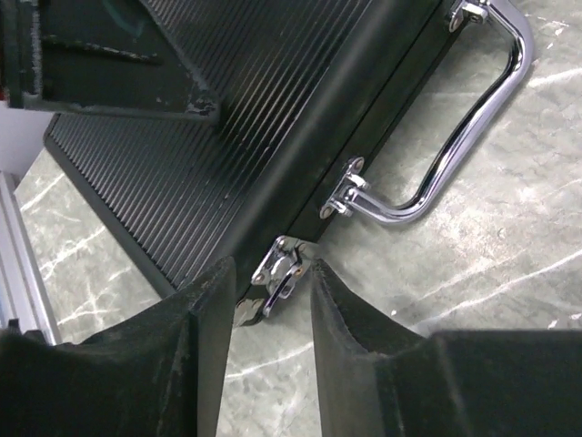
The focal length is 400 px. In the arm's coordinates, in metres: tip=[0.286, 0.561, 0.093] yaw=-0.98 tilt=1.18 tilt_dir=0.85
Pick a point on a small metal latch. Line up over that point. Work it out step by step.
Small metal latch: at (280, 269)
Going straight down, the gripper lands at: (352, 279)
Error right in the picture ≈ -0.022 m
Error up in the picture ≈ 0.004 m
Picture right, in the arm's axes = (cos(yaw), sin(yaw)) = (cos(-0.98), sin(-0.98)) = (0.557, -0.830)
Picture up, in the arm's axes = (-sin(yaw), cos(yaw)) = (0.830, 0.557)
Move = error right · picture right + error up · picture up = -0.022 · (0.557, -0.830) + 0.004 · (0.830, 0.557) = (-0.009, 0.020) m
New position = tip + move = (0.286, 0.561) + (-0.009, 0.020) = (0.277, 0.581) m
Length of the move = √((-0.009)² + 0.020²) = 0.022 m
Lined up to begin with (within 0.02 m)? 0.022 ≥ 0.02, so no
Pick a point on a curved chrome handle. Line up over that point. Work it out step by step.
Curved chrome handle: at (456, 137)
Going straight down, the gripper lands at: (352, 279)
Error right in the picture ≈ 0.061 m
Error up in the picture ≈ 0.064 m
Picture right, in the arm's axes = (cos(yaw), sin(yaw)) = (cos(-0.98), sin(-0.98)) = (0.557, -0.830)
Picture up, in the arm's axes = (-sin(yaw), cos(yaw)) = (0.830, 0.557)
Move = error right · picture right + error up · picture up = 0.061 · (0.557, -0.830) + 0.064 · (0.830, 0.557) = (0.087, -0.015) m
New position = tip + move = (0.286, 0.561) + (0.087, -0.015) = (0.373, 0.546) m
Length of the move = √(0.087² + (-0.015)²) = 0.088 m
Lined up to begin with (within 0.02 m)? 0.088 ≥ 0.02, so no
